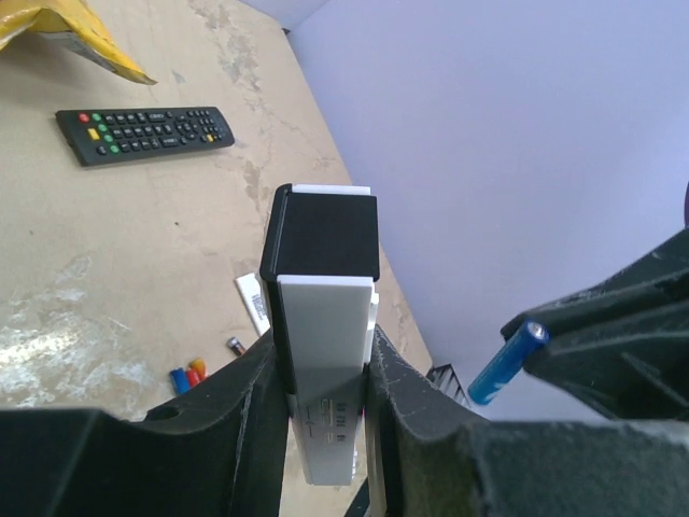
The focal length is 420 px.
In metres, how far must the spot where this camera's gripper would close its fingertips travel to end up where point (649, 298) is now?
0.124

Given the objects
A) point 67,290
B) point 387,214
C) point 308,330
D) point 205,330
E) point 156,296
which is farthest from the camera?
point 387,214

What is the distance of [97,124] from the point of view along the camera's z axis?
349 millimetres

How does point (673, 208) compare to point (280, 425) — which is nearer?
point (280, 425)

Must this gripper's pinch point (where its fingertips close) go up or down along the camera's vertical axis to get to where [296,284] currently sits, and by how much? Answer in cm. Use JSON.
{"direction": "up", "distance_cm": 2.0}

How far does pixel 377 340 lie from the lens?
0.394 feet

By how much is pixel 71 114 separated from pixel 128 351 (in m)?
0.196

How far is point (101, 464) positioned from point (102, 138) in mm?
385

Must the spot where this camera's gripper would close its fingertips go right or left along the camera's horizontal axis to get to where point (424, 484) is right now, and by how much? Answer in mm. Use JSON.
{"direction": "right", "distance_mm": 16}

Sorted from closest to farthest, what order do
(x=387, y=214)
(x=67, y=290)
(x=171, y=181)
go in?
(x=67, y=290) → (x=171, y=181) → (x=387, y=214)

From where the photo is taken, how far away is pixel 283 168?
0.601 metres

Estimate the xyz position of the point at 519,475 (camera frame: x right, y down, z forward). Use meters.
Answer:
(0.012, 0.016, 0.031)

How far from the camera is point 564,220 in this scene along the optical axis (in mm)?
688

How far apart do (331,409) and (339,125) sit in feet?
2.519

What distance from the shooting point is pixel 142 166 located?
393mm

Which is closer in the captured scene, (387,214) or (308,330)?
(308,330)

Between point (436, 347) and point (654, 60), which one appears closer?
point (654, 60)

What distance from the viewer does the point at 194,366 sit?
0.355 metres

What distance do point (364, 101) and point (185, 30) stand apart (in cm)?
35.8

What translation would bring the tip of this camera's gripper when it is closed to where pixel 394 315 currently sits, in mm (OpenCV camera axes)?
(83, 68, 580)

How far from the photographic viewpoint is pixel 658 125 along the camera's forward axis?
0.613 metres

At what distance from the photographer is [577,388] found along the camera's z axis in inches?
6.34

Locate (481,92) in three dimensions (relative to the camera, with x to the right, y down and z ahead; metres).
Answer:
(0.221, -0.288, 0.707)

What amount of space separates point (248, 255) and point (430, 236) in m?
0.416

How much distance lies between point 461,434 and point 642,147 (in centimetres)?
75.6

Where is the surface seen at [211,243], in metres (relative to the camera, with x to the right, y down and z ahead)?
(-0.144, -0.018, 0.431)

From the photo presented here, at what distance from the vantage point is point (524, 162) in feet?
2.291
